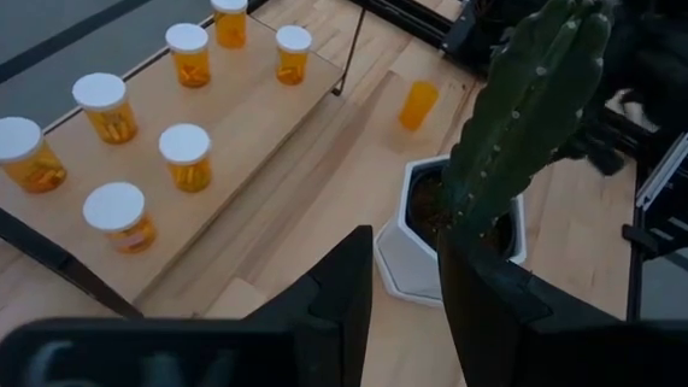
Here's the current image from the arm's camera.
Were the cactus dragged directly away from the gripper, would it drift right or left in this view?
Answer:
right
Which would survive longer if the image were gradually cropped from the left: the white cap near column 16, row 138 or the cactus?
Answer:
the cactus
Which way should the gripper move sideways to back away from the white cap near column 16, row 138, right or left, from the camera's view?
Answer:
right
